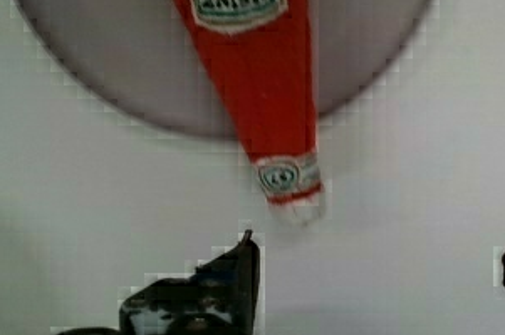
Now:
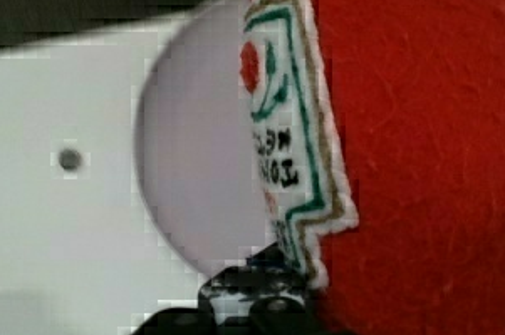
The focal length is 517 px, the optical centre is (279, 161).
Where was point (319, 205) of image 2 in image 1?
moved
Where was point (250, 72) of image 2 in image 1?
moved
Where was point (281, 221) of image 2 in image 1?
moved
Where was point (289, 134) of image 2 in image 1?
moved
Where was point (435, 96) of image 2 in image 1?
moved
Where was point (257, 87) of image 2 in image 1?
moved
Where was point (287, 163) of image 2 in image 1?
moved
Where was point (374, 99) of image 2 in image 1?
moved
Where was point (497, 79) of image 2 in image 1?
moved
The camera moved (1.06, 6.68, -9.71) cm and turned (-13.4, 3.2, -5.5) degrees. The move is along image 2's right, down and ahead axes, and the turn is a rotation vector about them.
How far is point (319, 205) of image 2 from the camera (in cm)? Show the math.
Same point in image 1: it moved, so can't triangulate
Depth ≈ 11.5 cm
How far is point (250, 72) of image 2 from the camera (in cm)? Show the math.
Same point in image 1: it moved, so can't triangulate
Depth ≈ 12.0 cm
